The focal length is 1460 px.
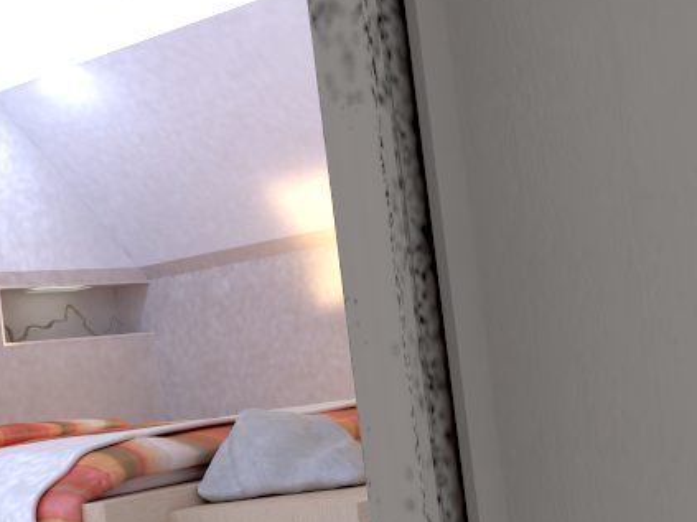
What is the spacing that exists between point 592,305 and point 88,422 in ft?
16.0

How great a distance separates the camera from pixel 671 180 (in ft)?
4.56

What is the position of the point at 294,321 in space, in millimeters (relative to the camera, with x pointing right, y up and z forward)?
(-274, -308, 7340)

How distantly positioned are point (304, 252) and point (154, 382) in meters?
1.26

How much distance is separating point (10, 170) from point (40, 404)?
1.19m

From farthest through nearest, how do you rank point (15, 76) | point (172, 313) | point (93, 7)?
point (172, 313)
point (15, 76)
point (93, 7)

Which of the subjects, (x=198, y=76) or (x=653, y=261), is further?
(x=198, y=76)

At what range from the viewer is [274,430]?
4.03 m

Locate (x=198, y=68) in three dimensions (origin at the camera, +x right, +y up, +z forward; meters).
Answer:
(-0.68, 0.87, 6.65)

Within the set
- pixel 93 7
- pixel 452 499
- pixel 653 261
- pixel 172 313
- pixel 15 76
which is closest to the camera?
pixel 653 261

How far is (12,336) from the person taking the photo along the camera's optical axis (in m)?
7.43

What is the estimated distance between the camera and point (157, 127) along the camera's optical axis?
7053 millimetres

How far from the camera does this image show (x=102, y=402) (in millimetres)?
7614

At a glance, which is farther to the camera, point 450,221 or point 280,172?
point 280,172

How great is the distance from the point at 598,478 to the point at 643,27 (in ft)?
1.44

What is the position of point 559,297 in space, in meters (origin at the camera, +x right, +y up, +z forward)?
(0.21, -0.04, 1.47)

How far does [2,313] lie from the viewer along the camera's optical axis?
7.57 metres

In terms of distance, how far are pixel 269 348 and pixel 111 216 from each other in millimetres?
1116

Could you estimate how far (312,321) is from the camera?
286 inches

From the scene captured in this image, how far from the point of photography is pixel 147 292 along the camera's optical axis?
8.01m

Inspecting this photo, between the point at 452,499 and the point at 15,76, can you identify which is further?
the point at 15,76

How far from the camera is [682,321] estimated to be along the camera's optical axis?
138 cm

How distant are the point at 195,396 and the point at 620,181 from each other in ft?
21.4
